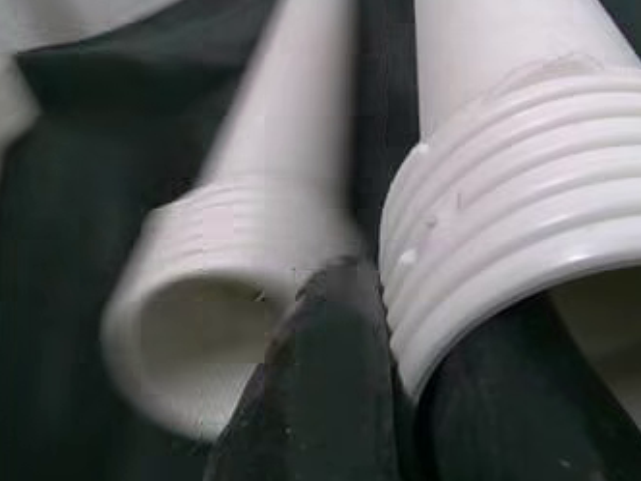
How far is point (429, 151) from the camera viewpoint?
0.273 ft

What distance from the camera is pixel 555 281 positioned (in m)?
0.063

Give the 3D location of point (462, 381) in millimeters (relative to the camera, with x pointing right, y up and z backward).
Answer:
(12, -11, -64)

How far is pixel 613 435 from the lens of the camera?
0.194ft

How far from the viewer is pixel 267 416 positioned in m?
0.066

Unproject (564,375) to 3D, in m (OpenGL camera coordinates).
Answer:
(0.019, -0.010, -0.061)

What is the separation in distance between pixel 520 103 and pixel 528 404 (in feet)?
0.105

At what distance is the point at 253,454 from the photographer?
6.5 cm

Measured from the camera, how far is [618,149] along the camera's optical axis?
0.222 ft

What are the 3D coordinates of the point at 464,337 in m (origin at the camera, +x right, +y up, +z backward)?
(0.012, -0.008, -0.067)

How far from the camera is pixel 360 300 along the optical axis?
0.073m

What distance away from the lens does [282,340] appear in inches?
2.82

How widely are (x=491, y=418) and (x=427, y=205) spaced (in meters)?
0.025

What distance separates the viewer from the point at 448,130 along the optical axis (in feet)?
0.272

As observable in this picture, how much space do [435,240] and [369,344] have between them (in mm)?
13
